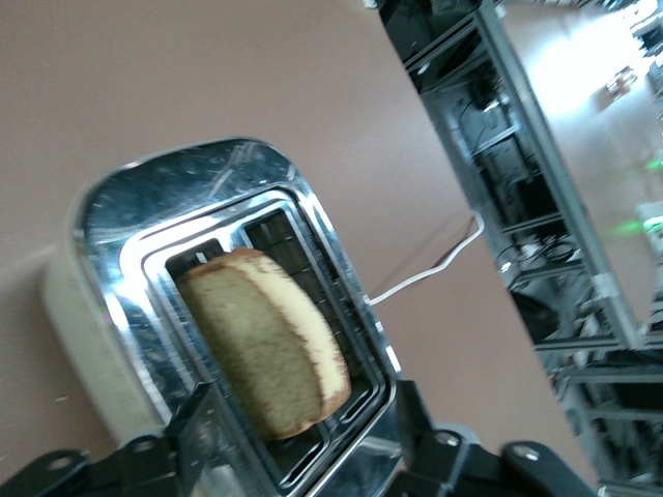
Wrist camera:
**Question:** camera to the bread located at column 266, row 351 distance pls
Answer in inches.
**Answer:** approx. 7.8 inches

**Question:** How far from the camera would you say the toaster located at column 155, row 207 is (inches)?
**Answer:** approx. 8.2 inches

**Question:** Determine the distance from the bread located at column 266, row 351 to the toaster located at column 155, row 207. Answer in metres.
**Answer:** approx. 0.094 metres

